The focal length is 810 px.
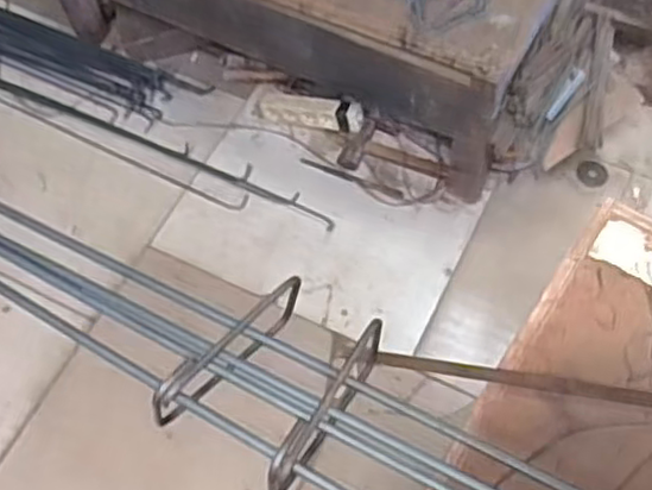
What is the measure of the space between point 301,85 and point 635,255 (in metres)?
1.335

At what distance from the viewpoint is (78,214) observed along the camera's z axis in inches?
70.59

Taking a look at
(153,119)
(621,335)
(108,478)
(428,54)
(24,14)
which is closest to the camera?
(621,335)

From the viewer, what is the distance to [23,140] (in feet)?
6.287

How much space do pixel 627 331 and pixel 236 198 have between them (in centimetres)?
123.2

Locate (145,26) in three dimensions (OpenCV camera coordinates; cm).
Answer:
(-43.4, -52.6, 197.1)

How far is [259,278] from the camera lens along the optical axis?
5.513 feet

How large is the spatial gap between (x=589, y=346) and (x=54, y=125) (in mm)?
1588

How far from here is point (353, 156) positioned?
69.09 inches

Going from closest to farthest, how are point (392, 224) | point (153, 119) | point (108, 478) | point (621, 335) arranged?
1. point (621, 335)
2. point (108, 478)
3. point (392, 224)
4. point (153, 119)

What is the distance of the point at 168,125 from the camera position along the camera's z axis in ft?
6.130

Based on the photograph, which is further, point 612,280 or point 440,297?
point 440,297

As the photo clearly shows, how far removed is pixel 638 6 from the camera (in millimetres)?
1953

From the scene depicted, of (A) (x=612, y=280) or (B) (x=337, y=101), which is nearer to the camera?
(A) (x=612, y=280)

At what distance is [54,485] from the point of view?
153.6 cm

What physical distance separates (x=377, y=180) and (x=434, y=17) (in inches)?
17.88

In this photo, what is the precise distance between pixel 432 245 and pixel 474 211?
130 millimetres

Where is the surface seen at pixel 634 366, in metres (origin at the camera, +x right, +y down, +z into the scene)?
(0.240, 0.094, 0.617)

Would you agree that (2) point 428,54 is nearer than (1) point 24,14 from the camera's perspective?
Yes

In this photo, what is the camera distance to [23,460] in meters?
1.565

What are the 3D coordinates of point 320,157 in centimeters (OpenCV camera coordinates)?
(-1.2, -19.2, 178.1)

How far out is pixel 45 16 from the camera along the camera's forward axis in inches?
84.49

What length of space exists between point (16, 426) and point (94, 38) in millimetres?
955
